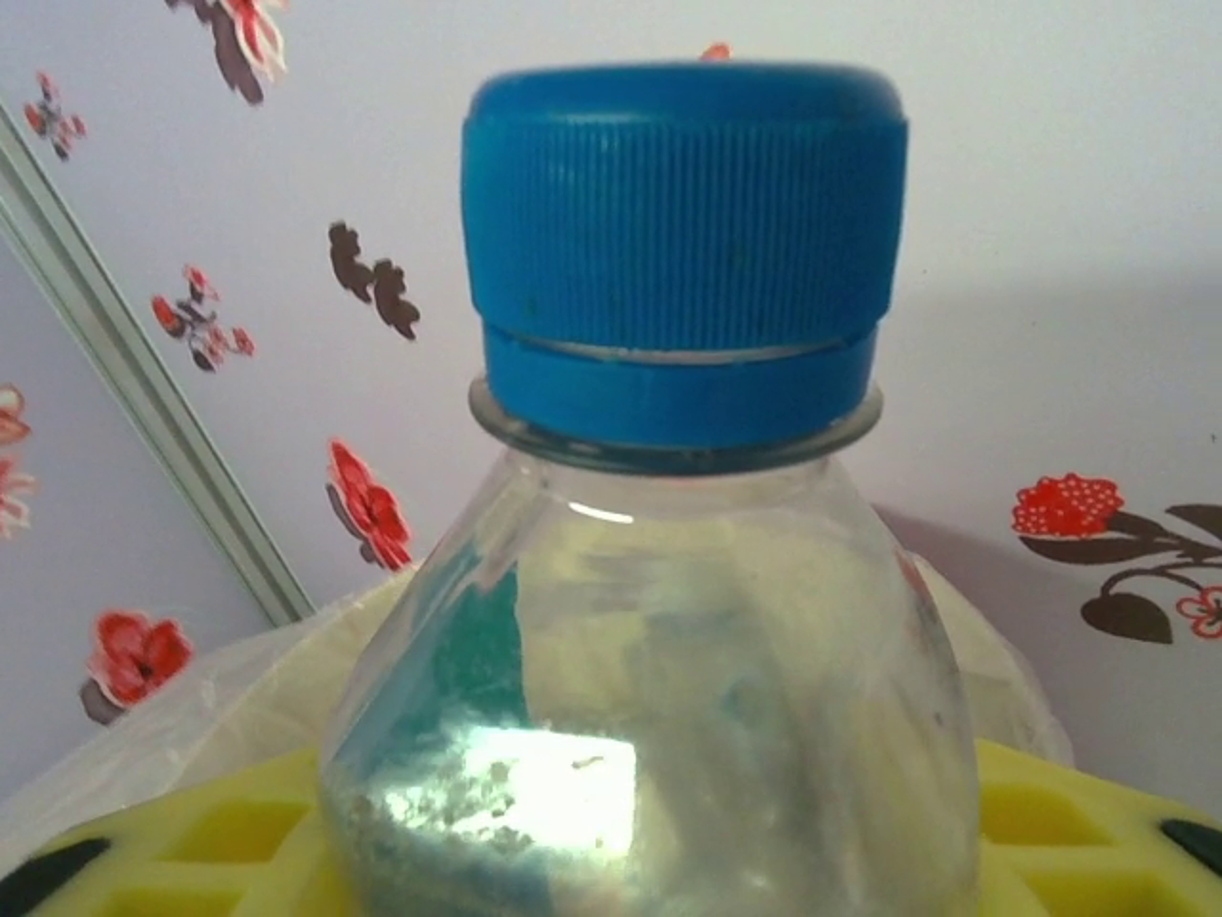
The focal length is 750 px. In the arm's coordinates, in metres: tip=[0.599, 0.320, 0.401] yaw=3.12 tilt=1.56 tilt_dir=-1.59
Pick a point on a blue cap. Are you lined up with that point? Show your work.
Blue cap: pixel (682, 251)
Where the gripper would land, going straight down: (630, 751)
Offset right in the image: about 0.021 m
Offset up in the image: about -0.008 m (measured in the arm's xy plane; from this camera angle, the point appears above the landing spot)
Image right, in the arm's axes = (cos(yaw), sin(yaw)) = (cos(3.12), sin(3.12)) = (-1.000, 0.022)
Image up, in the arm's axes = (-sin(yaw), cos(yaw)) = (-0.022, -1.000)
Move = offset right * image right + offset up * image up = 0.021 * (-1.000, 0.022) + (-0.008) * (-0.022, -1.000) = (-0.021, 0.008) m
Goal = tip + move = (0.599, 0.320) + (-0.021, 0.008) = (0.578, 0.328) m
Distance to move = sqrt((-0.021)^2 + 0.008^2) = 0.022 m
Lined up (within 0.02 m)? 0.022 >= 0.02, so no
